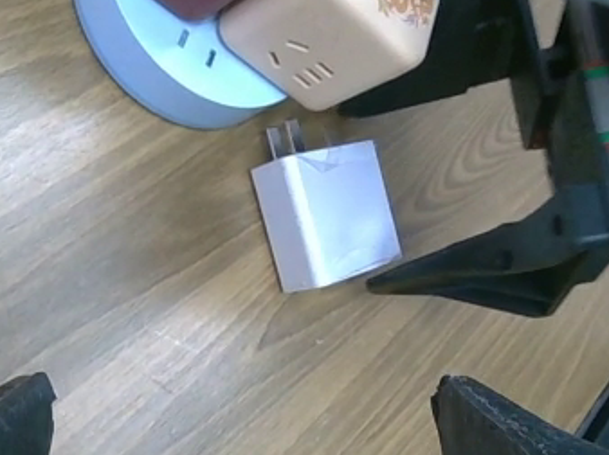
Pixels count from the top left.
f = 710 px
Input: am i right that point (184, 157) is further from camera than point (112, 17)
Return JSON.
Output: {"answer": true}
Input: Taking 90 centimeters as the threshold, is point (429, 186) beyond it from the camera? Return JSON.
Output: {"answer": false}
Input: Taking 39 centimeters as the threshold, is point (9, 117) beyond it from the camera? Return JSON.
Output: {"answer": false}
